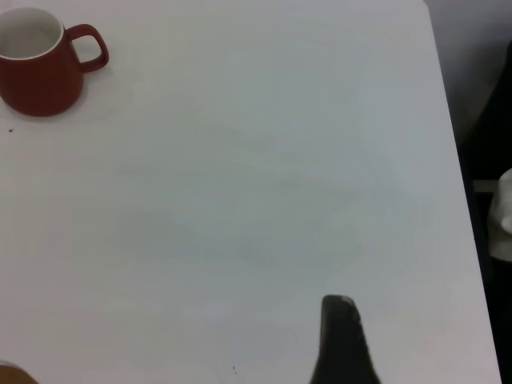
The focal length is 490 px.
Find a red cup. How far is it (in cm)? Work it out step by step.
Position in the image: (36, 68)
Edges: (54, 16), (54, 114)
Span in the image = 114 - 16 = 98 px
Actual span ≈ 10.4 cm
Distance = focal length · actual span / span in the image = 490 · 10.4 / 98 = 52.0 cm
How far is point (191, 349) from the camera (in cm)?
44.5
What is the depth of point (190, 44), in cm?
62.7
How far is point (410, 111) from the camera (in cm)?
60.1
